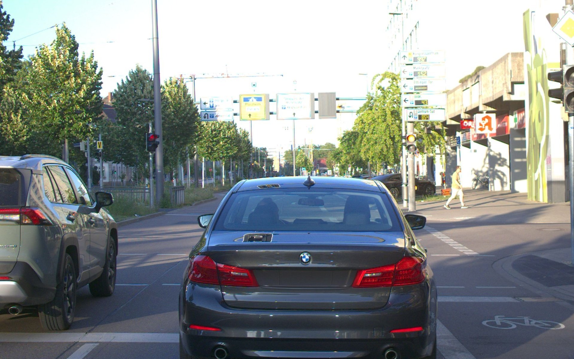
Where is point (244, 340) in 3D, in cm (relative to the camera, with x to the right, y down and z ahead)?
(-26, 103, 645)

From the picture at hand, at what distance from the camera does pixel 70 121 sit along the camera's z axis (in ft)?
114

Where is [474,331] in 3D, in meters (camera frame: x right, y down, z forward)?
(1.81, 1.48, 9.80)

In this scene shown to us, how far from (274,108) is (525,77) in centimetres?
2984

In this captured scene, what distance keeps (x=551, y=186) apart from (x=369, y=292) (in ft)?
123

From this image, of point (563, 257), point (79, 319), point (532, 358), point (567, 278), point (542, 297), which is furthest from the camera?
point (563, 257)

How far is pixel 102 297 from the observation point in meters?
12.1

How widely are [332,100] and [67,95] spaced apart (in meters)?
42.0

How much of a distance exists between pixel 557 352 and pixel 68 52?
2759 centimetres

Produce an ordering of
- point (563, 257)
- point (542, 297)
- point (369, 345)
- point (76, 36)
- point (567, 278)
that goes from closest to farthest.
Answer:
1. point (369, 345)
2. point (542, 297)
3. point (567, 278)
4. point (563, 257)
5. point (76, 36)

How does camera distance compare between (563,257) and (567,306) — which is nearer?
(567,306)

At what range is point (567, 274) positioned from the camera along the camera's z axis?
583 inches

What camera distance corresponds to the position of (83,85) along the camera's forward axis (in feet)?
111

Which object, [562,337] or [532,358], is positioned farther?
[562,337]

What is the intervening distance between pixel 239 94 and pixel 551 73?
3606 centimetres

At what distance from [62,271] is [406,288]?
3.83 m

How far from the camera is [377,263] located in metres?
6.48

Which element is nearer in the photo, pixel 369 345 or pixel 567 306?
pixel 369 345

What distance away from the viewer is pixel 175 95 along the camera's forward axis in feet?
173

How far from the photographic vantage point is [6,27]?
25.9 metres

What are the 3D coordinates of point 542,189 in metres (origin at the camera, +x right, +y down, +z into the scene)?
(11.12, 0.58, 44.32)

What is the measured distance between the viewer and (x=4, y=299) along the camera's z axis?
8606 mm

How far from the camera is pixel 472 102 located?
6199cm
